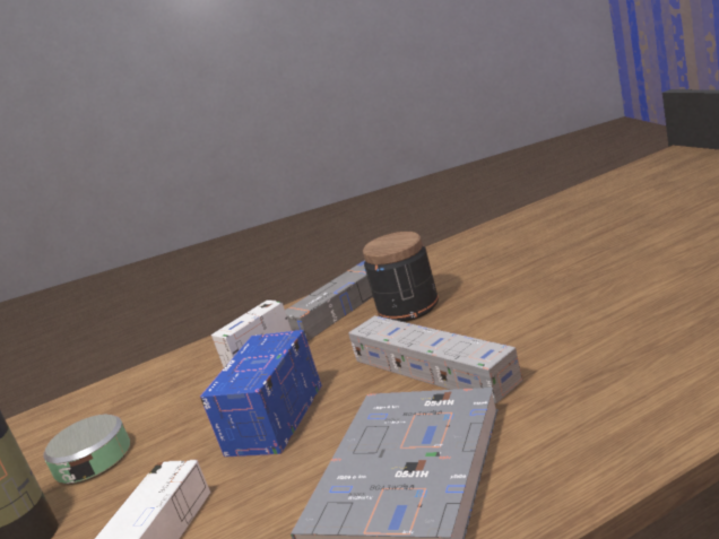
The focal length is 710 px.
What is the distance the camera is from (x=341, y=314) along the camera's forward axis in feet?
3.24

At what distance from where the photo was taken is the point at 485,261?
103.9 cm

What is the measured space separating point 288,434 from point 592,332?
1.134 ft

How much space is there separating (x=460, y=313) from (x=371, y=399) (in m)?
0.23

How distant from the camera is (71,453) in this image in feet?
2.52

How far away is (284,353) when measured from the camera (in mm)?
758

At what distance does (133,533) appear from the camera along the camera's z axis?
23.63 inches

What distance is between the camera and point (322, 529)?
561mm

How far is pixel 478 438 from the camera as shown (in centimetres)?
61.2

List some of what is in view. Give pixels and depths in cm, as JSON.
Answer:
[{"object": "box", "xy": [436, 356], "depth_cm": 73.5}, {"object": "can", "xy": [87, 449], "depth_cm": 76.7}]

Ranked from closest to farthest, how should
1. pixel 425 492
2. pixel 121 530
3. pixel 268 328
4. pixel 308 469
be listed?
pixel 425 492 → pixel 121 530 → pixel 308 469 → pixel 268 328

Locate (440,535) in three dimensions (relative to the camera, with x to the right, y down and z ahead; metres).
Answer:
(0.059, 0.194, 0.519)

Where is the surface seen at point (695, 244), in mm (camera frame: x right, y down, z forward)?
(436, -32, 902)

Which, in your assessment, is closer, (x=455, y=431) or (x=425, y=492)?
(x=425, y=492)

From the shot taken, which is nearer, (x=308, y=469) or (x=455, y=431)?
(x=455, y=431)

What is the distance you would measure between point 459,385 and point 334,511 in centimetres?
20.9

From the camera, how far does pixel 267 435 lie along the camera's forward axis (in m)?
0.71

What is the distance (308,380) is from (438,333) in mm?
154
